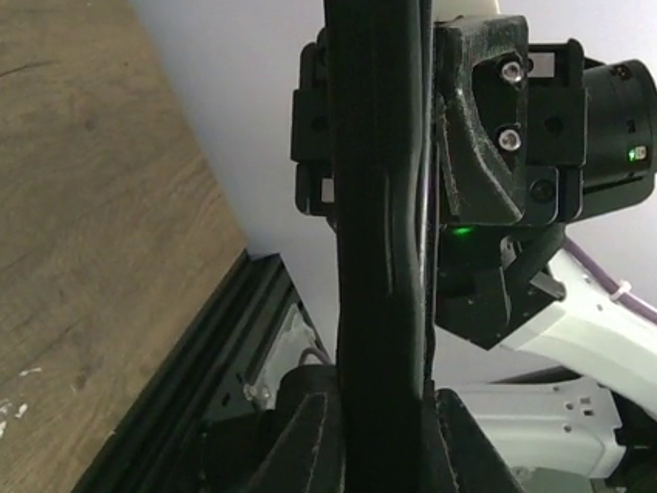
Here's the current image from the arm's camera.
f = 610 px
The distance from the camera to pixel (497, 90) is 18.3 cm.
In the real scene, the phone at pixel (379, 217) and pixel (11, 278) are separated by 38.6 cm, point to point.
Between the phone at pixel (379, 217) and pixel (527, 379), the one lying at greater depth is pixel (527, 379).
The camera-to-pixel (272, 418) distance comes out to 49.6 cm.
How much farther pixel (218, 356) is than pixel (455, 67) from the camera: 46.1 cm.
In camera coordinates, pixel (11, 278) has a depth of 40.1 cm.
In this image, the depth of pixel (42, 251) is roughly 43.1 cm.
